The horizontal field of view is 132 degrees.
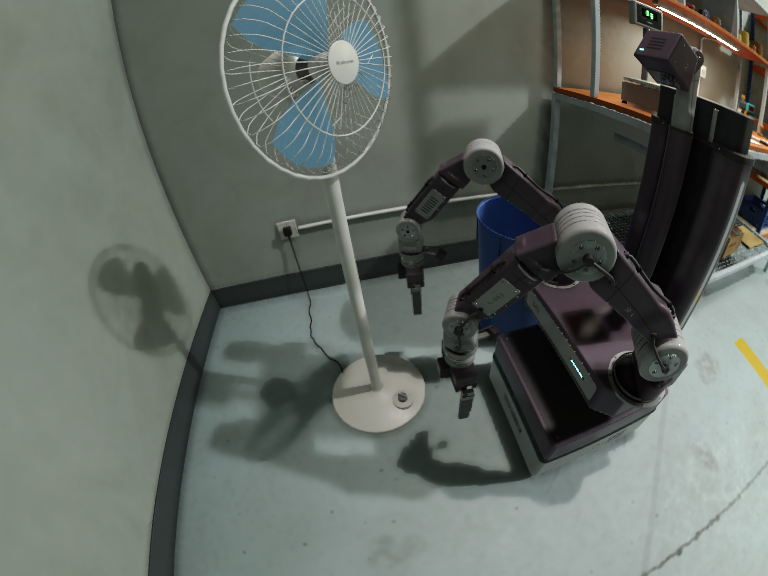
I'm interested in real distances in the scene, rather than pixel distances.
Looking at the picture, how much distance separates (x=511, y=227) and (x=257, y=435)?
4.000ft

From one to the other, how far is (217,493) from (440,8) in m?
1.860

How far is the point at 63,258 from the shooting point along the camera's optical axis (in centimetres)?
58.2

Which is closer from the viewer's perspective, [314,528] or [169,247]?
[314,528]

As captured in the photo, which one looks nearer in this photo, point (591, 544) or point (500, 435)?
point (591, 544)

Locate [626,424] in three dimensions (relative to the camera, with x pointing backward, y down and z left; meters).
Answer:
(-0.713, 0.389, -0.690)

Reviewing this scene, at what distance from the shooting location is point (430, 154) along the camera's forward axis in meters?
1.283

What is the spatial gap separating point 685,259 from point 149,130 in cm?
174.7

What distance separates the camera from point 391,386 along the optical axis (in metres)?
1.094

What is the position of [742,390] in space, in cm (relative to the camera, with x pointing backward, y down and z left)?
(-75.8, 43.4, -151.6)

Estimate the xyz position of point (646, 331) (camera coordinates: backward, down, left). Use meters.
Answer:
(-0.420, 0.071, -0.427)

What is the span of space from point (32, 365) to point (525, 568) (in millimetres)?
1303

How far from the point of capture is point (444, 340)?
607 mm

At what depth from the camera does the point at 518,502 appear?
75.3cm

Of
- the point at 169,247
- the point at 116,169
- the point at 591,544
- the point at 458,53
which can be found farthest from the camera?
the point at 169,247

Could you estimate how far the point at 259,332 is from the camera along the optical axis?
1.419 metres

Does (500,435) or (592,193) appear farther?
(592,193)

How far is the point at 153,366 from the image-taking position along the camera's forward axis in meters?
0.932

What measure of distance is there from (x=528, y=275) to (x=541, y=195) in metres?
0.327

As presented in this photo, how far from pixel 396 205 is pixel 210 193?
80.2cm

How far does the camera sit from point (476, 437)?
941mm

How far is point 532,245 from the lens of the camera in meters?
0.432

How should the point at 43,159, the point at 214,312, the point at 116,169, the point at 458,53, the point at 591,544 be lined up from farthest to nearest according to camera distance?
the point at 214,312 > the point at 458,53 > the point at 116,169 > the point at 591,544 > the point at 43,159
